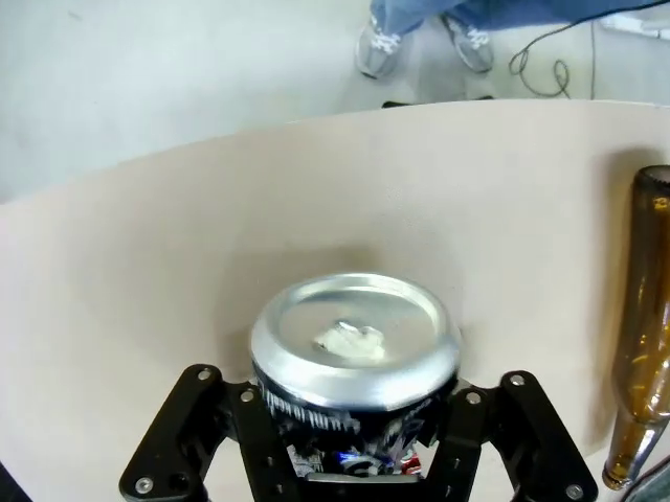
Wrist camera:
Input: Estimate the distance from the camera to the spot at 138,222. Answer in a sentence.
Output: The spot at 138,222 sits 4.4 inches from the camera.
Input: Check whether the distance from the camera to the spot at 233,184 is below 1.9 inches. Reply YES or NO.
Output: NO
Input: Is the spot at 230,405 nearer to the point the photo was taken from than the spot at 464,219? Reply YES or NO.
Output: YES
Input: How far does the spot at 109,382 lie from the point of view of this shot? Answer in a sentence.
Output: The spot at 109,382 appears at a camera distance of 4.9 inches.
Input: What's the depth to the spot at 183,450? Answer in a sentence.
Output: The spot at 183,450 appears at a camera distance of 3.5 inches.
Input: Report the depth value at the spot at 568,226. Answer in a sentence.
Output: Along the camera's viewing axis, the spot at 568,226 is 5.5 inches out.
